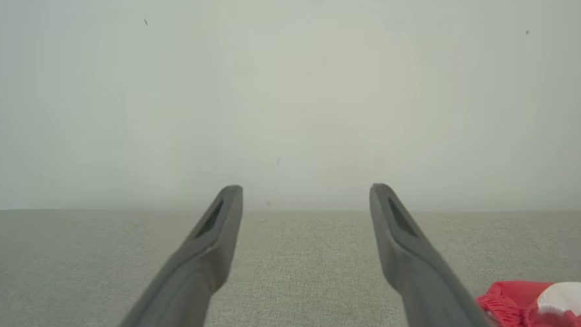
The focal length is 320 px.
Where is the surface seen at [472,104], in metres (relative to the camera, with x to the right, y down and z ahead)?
(0.279, -0.090, 0.468)

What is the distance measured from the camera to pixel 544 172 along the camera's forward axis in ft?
1.631

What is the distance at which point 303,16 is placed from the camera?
453mm

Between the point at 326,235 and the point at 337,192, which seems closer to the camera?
the point at 326,235

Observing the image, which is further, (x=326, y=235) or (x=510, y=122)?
(x=510, y=122)

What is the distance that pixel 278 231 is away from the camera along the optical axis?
15.17 inches

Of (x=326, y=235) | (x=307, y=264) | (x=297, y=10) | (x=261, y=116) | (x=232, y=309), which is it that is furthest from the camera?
(x=261, y=116)

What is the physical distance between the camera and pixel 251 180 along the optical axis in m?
0.596

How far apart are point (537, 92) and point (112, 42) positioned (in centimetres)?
65.9

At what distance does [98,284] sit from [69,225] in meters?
0.159

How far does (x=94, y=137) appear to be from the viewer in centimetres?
60.9

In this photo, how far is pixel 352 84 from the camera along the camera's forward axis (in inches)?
19.16

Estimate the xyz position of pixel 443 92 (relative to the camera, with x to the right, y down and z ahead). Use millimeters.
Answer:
(232, -107, 469)

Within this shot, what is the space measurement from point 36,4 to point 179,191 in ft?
1.233

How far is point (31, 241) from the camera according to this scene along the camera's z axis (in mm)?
416

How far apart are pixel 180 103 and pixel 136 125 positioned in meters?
0.098

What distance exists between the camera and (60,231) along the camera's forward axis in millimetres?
432

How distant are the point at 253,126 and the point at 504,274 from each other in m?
0.406

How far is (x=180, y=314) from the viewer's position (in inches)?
2.67

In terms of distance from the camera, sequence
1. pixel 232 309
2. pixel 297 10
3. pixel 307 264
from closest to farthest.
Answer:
pixel 232 309 < pixel 307 264 < pixel 297 10

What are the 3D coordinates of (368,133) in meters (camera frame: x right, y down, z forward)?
(0.129, -0.049, 0.519)

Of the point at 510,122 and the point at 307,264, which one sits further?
the point at 510,122

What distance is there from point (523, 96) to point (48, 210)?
72.9 centimetres
